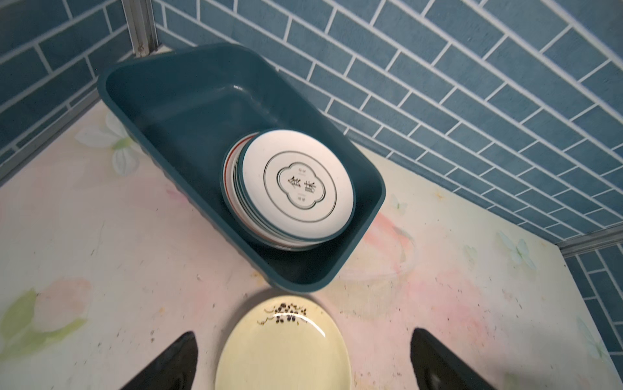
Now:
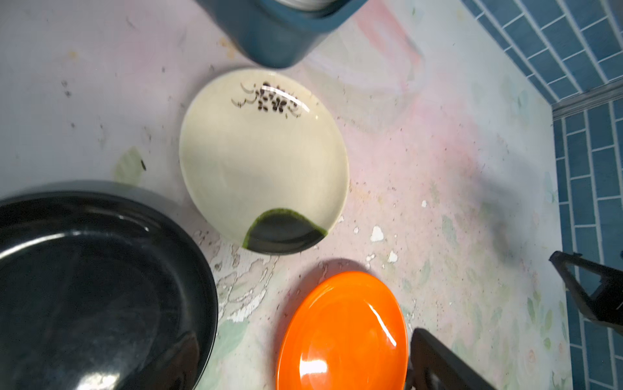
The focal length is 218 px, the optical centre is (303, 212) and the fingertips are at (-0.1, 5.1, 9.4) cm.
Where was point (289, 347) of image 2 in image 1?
out of view
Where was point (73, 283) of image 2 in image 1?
out of view
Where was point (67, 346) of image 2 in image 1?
out of view
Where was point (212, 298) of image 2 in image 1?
out of view
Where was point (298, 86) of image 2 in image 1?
[306, 301]
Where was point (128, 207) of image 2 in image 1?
out of view
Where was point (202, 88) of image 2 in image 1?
[238, 321]
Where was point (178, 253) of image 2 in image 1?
out of view
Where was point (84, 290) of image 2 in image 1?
out of view
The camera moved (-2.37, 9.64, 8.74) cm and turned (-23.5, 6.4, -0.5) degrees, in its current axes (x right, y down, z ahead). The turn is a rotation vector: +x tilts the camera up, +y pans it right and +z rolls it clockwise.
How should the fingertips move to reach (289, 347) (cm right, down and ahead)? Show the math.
Match in image 1: out of view, so can't triangulate
Estimated depth: about 18.5 cm
Right of the camera: about -1.1 cm
Down from the camera: about 10.6 cm
From the fingertips = (right, down, depth) - fingertips = (-1.1, 10.6, 18.5) - (-0.1, 5.1, 9.4) = (-1.0, 5.5, 9.1) cm
Between the fingers? no
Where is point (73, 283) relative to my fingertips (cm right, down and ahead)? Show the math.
Match in image 1: out of view, so can't triangulate
Estimated depth: about 12.8 cm
Right of the camera: about -13.6 cm
Down from the camera: about 3.8 cm
From the fingertips = (right, down, depth) - fingertips = (-13.6, 3.8, 12.8) - (-0.1, 5.1, 9.4) = (-13.5, -1.3, 3.4) cm
Between the fingers? no
